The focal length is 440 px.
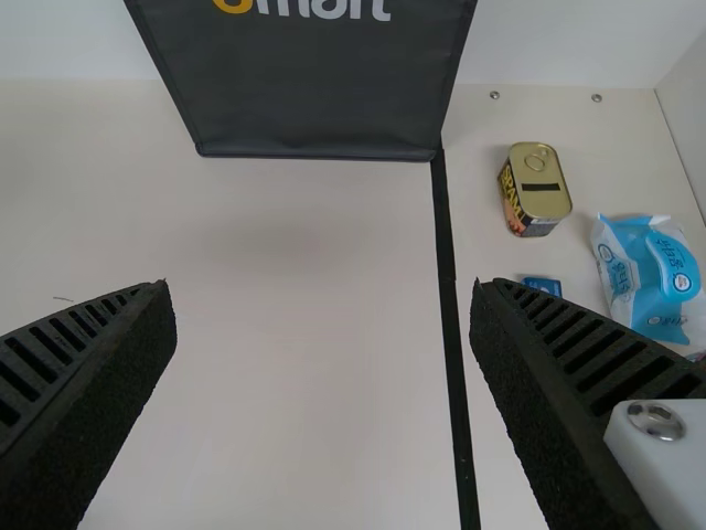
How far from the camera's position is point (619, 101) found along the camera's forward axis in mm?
586

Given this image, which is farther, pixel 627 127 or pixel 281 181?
pixel 627 127

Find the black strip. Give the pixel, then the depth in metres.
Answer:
(447, 264), 0.479 metres

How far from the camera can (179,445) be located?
0.397m

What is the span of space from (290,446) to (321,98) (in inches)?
13.73

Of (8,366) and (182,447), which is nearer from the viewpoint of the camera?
(8,366)

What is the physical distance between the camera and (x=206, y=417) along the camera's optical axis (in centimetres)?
40.7

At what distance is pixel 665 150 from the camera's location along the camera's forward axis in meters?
0.552

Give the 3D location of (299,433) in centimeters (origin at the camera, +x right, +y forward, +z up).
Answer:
(-5.1, 40.3, -15.7)

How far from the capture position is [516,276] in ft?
1.561

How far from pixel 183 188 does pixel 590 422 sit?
0.517 m

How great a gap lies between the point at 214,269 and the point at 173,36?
22.8 cm

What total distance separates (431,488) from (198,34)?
1.513ft

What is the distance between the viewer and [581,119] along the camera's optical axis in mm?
571

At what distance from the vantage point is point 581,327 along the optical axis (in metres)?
0.086

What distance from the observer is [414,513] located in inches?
14.88

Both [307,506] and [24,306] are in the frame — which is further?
[24,306]

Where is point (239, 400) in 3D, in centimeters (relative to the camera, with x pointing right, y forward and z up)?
(-10.9, 41.4, -13.0)
